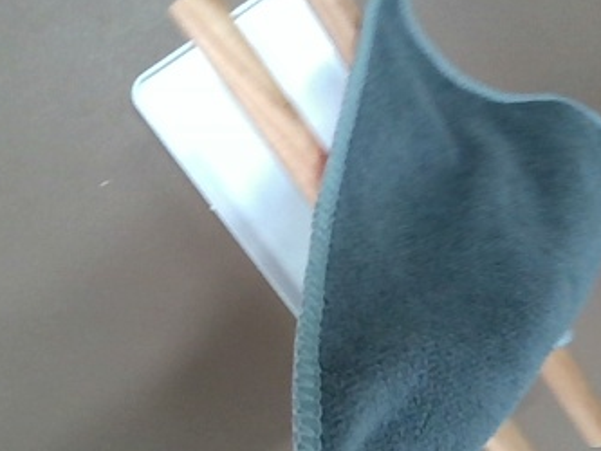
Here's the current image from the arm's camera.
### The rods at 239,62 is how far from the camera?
It's roughly 21.3 cm from the lens.

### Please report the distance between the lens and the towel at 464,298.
22.3 cm, roughly.

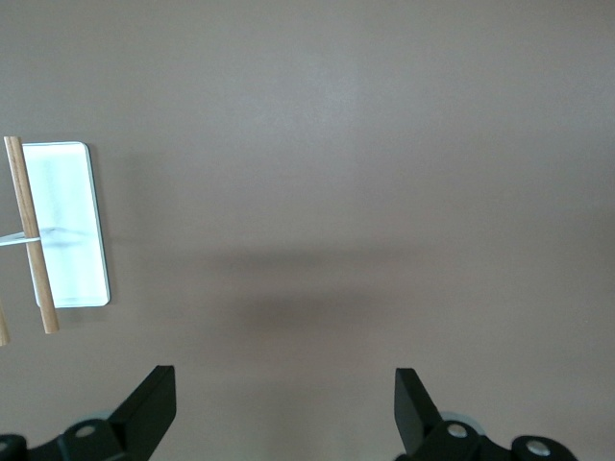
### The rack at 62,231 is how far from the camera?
It's roughly 54.3 cm from the lens.

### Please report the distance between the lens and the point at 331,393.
59.9 cm, roughly.

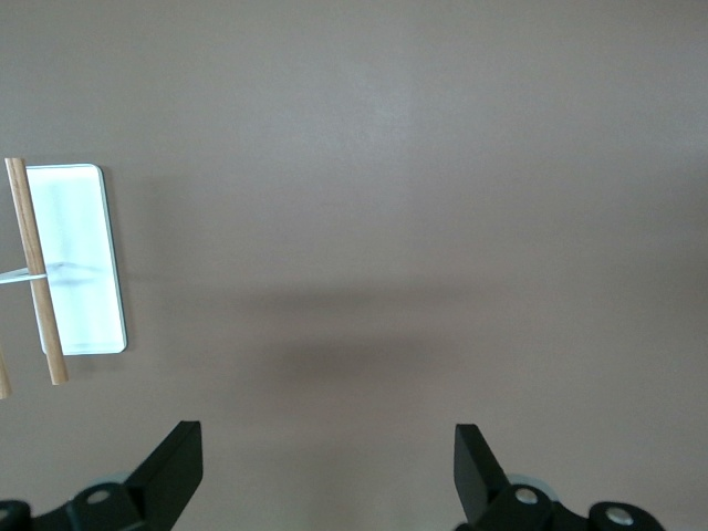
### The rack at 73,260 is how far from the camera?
It's roughly 54.2 cm from the lens.

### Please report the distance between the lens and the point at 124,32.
49.5 cm, roughly.

